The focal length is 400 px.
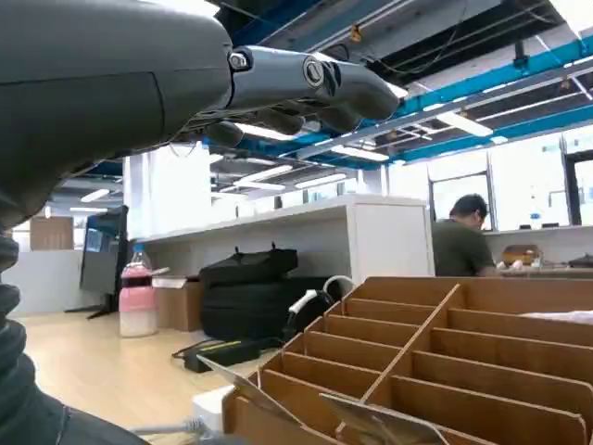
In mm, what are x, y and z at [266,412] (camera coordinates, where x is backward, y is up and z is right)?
(-233, -111, -18)

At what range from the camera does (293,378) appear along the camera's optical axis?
25.5cm

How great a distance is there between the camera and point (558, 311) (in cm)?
25.4

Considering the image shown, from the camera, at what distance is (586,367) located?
0.197 metres

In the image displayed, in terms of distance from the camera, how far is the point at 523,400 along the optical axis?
194 millimetres

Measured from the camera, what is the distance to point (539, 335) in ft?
0.750

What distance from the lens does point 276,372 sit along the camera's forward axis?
11.24 inches

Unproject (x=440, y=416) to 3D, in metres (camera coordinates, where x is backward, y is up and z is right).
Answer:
(-0.202, -0.097, 0.072)

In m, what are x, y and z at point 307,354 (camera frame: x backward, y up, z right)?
(-0.306, -0.101, 0.008)

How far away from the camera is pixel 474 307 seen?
0.282 m

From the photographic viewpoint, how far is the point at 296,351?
0.304 meters

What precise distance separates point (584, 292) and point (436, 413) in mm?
125

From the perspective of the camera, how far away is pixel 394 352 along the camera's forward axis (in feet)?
0.827
